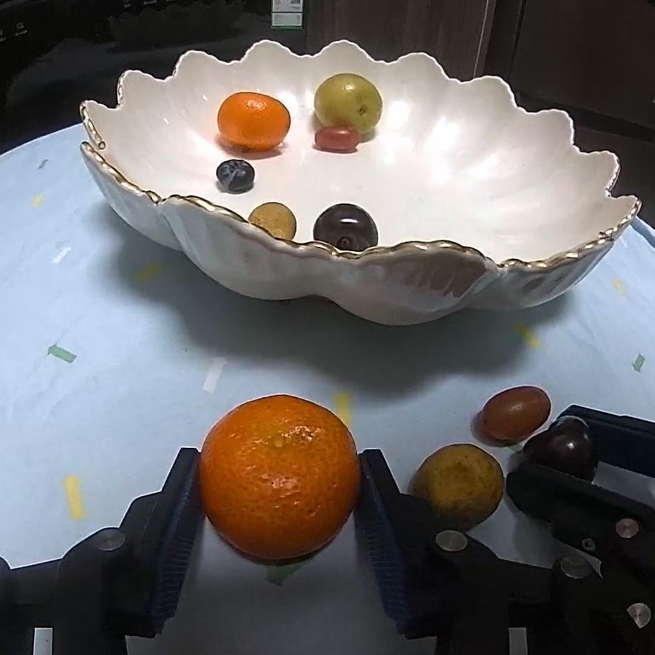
Operator: Am I right that the large orange @ (278, 463) is wider than 58 mm?
Robot: No
Operator: What distance is the large orange @ (278, 463) from the camera at (millimetres)? No need to be exact.
Robot: Approximately 99 mm
Operator: Ranking the cloth @ (65, 350) and the white scalloped bowl by distance from the camera, which comes out farther?
Robot: The white scalloped bowl
Operator: Order the green-yellow fruit @ (460, 479) and the green fruit @ (348, 98) by distance to the camera: which is closest?
Robot: The green-yellow fruit
